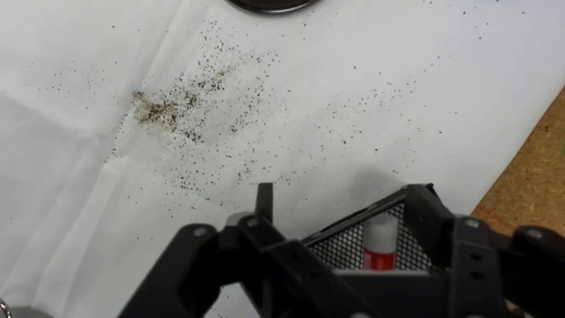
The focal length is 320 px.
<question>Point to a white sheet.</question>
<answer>x=335, y=79</answer>
